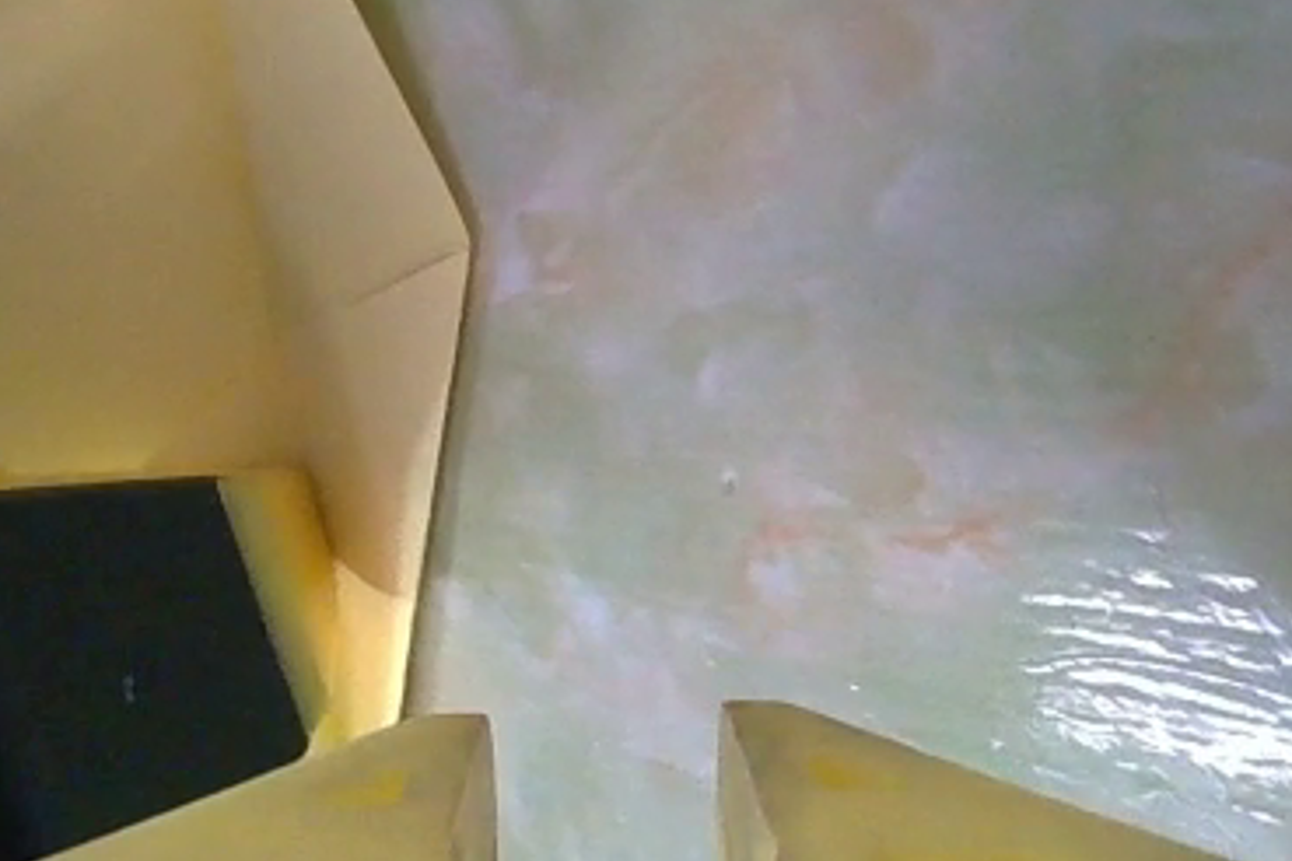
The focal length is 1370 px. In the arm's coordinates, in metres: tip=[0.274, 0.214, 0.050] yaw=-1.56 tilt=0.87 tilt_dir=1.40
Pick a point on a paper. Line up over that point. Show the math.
Paper: at (36, 43)
Going straight down, the gripper lands at: (940, 573)
Offset right in the image ~ -0.119 m
Offset up in the image ~ 0.038 m
Image right, in the arm's axes = (cos(yaw), sin(yaw)) = (cos(-1.56), sin(-1.56)) = (0.011, -1.000)
Image up, in the arm's axes = (-sin(yaw), cos(yaw)) = (1.000, 0.011)
Move = offset right * image right + offset up * image up = -0.119 * (0.011, -1.000) + 0.038 * (1.000, 0.011) = (0.037, 0.119) m
Goal = tip + move = (0.274, 0.214) + (0.037, 0.119) = (0.311, 0.333) m
Length of the move = sqrt(0.037**2 + 0.119**2) = 0.125 m
Lined up already (within 0.02 m)? 0.125 >= 0.02, so no
